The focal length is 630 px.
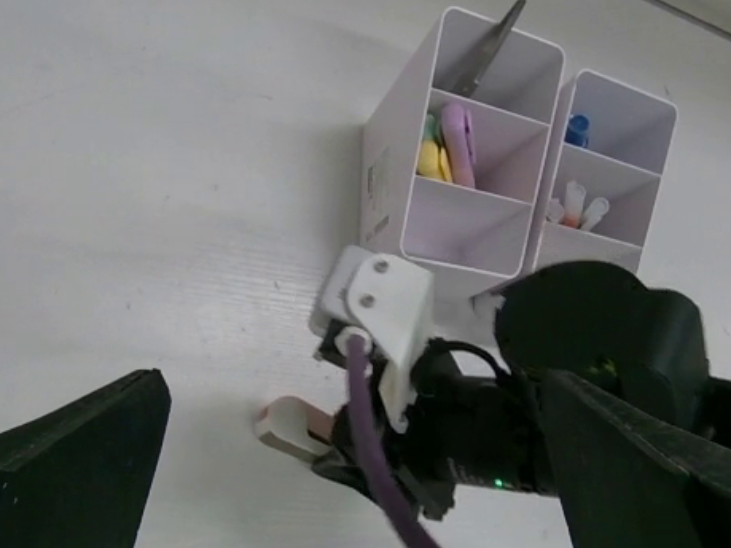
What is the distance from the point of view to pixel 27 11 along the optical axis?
425 mm

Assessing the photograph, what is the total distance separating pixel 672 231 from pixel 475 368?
0.961 feet

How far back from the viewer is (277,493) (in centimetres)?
38.9

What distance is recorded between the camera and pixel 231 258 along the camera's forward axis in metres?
0.427

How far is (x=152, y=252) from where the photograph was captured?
407 mm

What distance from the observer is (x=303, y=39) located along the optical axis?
509 millimetres

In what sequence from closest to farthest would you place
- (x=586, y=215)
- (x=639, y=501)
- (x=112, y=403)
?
1. (x=639, y=501)
2. (x=112, y=403)
3. (x=586, y=215)

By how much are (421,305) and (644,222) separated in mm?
273

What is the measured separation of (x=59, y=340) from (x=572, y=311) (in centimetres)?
29.5

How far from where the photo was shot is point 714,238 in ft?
2.111

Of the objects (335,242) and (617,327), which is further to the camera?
(335,242)

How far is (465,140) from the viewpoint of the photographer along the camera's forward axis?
402 millimetres

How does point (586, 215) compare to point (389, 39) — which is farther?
point (389, 39)

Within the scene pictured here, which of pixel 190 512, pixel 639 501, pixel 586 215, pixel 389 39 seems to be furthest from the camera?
pixel 389 39

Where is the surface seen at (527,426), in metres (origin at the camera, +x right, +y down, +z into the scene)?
(0.073, 0.068, 0.274)

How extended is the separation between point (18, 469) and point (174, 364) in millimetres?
311

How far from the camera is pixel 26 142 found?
39.8 cm

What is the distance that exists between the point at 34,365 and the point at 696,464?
0.364m

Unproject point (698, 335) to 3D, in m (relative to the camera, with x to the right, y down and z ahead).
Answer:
(0.119, 0.022, 0.218)

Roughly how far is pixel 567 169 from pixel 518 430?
0.244m

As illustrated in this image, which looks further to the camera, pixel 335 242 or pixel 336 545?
pixel 335 242

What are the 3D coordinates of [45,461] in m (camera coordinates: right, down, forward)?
(-0.050, 0.029, 0.095)

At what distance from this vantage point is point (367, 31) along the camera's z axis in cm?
53.8
